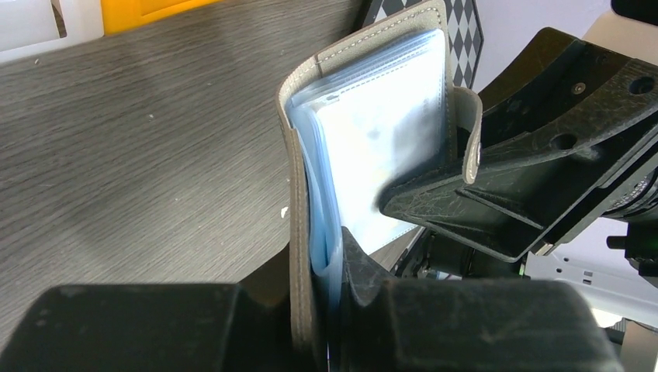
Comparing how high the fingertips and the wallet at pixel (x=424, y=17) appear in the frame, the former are lower.
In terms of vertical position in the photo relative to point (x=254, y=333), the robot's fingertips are further up.
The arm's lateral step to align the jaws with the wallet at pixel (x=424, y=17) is 4 cm to the right.
